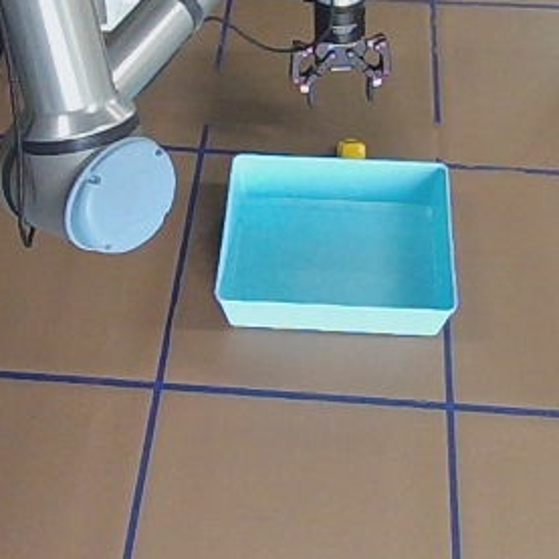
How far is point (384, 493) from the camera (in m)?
0.945
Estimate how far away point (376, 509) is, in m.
0.933
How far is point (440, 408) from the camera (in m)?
1.005
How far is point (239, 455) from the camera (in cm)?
97.3
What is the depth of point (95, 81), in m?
0.691
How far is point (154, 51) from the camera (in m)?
0.903
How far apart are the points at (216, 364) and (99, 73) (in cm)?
50.3
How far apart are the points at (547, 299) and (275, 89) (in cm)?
58.3
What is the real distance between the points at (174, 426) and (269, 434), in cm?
12.7
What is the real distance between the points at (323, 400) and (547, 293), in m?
0.372
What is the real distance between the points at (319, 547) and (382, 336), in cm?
28.9
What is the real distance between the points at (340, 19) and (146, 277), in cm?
47.5
